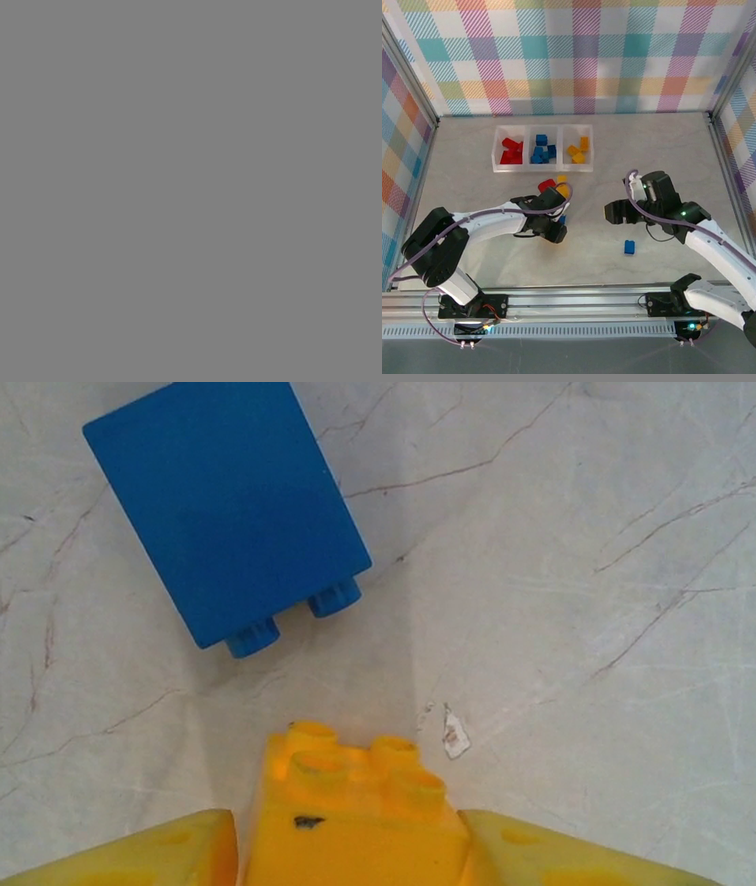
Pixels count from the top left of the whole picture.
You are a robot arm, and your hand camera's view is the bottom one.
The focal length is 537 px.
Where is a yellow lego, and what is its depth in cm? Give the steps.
Position in the image: (352, 847)
Edge pixels: (252, 838), (460, 872)
Size in pixels = √((460 - 252)² + (872 - 838)²) = 211 px
True size ≈ 3.1 cm
Distance from the camera = focal length × true size / size in pixels = 537 × 3.1 / 211 = 7.9 cm
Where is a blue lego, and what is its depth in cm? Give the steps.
Position in the image: (228, 493)
Edge pixels: (174, 382), (283, 610)
Size in pixels = √((283 - 174)² + (610 - 382)²) = 253 px
True size ≈ 3.8 cm
Distance from the camera = focal length × true size / size in pixels = 537 × 3.8 / 253 = 8.1 cm
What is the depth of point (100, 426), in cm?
7.9
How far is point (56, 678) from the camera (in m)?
0.099
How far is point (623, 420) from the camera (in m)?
0.104
